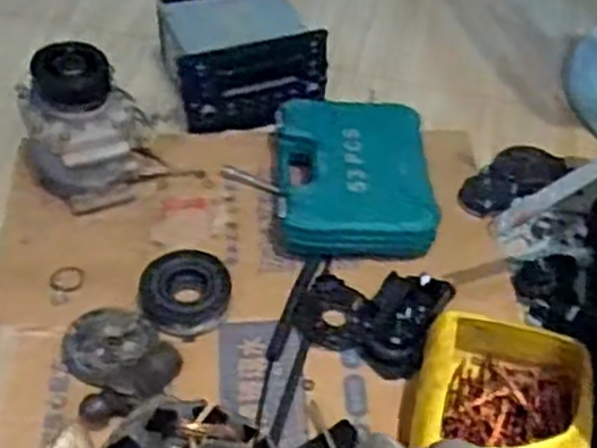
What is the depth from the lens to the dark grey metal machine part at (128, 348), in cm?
95.3
